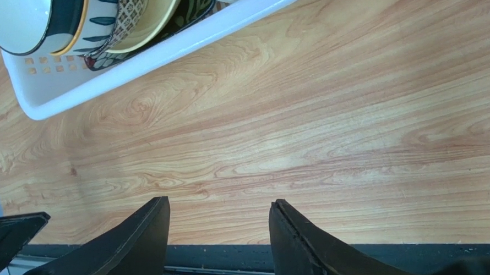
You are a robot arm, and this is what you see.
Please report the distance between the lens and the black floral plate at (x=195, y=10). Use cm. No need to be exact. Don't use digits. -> Twenty-nine centimetres.
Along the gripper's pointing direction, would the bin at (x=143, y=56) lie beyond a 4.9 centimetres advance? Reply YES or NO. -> YES.
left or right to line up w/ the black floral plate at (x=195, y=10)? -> Left.
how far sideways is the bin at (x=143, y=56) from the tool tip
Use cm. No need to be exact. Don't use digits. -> Five centimetres left.
